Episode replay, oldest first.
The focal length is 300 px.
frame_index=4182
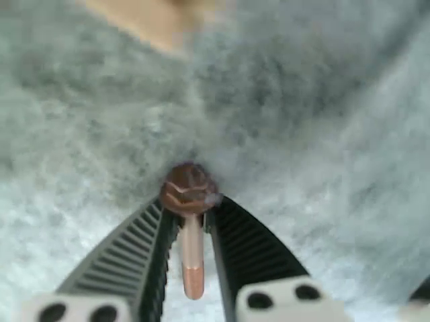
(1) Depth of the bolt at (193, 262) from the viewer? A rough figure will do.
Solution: ~13 centimetres
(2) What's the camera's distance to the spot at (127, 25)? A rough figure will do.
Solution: ~8 centimetres
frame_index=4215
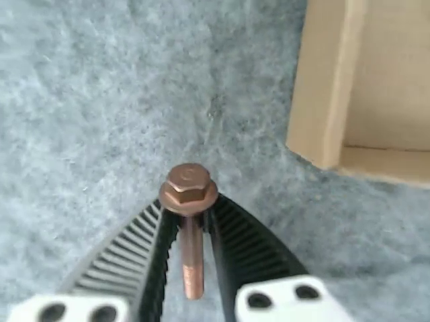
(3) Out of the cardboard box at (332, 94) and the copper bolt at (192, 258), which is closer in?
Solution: the cardboard box
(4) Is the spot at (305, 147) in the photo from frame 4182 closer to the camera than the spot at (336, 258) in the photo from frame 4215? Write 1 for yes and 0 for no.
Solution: 1
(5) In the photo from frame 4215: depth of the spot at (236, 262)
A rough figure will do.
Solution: ~9 centimetres
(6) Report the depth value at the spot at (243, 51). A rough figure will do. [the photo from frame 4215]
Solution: ~12 centimetres
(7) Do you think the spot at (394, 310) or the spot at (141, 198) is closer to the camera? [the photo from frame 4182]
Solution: the spot at (141, 198)
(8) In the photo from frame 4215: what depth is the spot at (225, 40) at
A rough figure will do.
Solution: ~12 centimetres
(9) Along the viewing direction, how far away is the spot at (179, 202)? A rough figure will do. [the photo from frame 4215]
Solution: ~11 centimetres
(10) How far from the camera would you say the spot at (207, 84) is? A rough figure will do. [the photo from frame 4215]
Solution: ~13 centimetres
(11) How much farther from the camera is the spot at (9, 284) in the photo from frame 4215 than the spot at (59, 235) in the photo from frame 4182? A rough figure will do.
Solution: 5 centimetres
